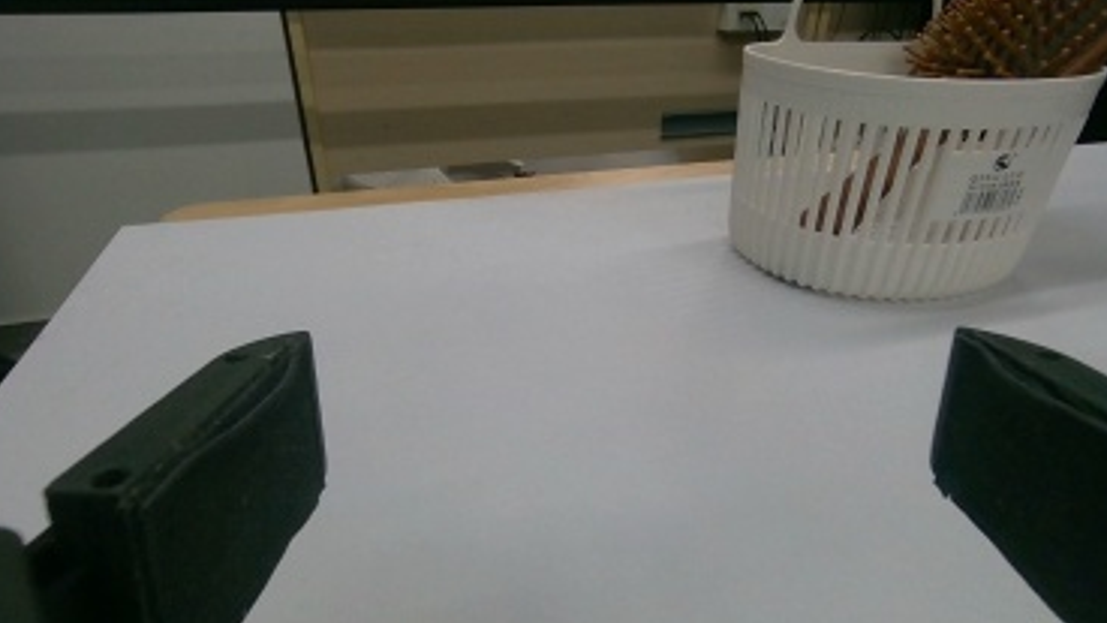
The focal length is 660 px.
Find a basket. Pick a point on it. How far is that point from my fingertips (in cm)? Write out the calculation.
Where the fingertips would meet: pixel (613, 359), depth ≈ 11.4 cm
Basket: pixel (900, 167), depth ≈ 27.1 cm
Forward = object depth − fingertip depth = 27.1 − 11.4 = 15.7 cm
Right of the fingertips ≈ 13.3 cm
Down from the fingertips ≈ -7.0 cm
Straight-line distance = √(forward² + right² + down²) = √(15.7² + 13.3² + (-7.0)²) = 21.7 cm
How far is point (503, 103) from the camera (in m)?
1.431
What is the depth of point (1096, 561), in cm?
7.0
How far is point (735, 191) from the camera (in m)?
0.340
